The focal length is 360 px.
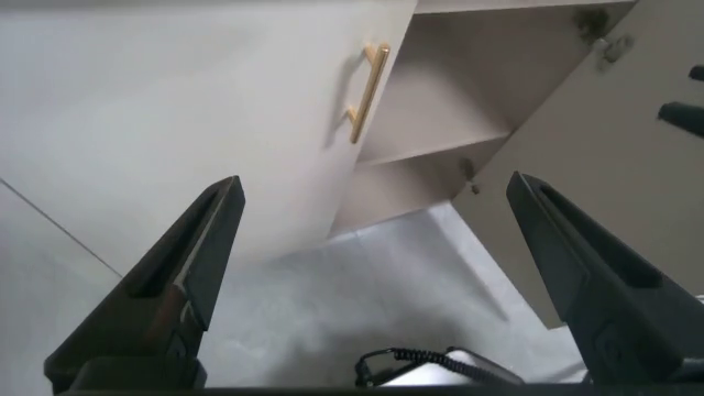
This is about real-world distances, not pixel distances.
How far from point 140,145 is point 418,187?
30.96 inches

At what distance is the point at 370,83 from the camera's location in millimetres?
386

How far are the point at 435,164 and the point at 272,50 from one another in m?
0.820

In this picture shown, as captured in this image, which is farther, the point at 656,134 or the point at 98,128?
the point at 656,134

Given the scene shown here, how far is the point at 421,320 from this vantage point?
95.0 cm

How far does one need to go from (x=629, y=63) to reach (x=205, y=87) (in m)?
0.612

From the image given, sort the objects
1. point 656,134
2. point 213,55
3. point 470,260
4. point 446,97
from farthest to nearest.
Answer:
point 470,260 > point 446,97 > point 656,134 > point 213,55

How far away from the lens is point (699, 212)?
0.534m

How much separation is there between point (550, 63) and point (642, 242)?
0.360 m

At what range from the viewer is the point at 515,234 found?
0.890 metres

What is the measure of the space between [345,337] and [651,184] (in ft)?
2.283

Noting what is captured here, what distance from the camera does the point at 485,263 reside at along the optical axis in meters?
1.077

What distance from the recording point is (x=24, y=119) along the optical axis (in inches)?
11.80

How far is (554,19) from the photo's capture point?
62.4 centimetres

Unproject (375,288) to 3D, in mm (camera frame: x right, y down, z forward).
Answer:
(65, 229, 968)

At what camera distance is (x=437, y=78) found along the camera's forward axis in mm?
775

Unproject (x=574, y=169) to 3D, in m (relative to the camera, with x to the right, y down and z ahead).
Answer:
(0.432, -0.065, 0.690)

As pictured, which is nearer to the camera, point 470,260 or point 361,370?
point 361,370

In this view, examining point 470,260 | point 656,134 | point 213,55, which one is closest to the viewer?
point 213,55

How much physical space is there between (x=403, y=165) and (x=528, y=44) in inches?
17.85

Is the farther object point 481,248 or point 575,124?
point 481,248

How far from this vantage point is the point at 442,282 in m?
1.020

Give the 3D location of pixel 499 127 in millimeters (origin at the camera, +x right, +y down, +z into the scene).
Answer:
(325, -167, 782)
